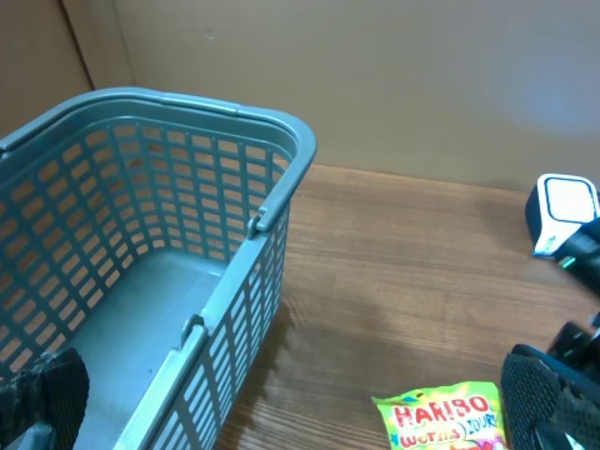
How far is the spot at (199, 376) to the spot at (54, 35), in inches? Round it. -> 24 in
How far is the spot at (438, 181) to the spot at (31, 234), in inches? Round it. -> 27 in
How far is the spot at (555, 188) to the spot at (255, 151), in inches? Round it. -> 20 in
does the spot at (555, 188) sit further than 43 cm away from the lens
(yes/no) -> yes
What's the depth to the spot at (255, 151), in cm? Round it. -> 48 cm
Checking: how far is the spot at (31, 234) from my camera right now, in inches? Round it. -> 17 in
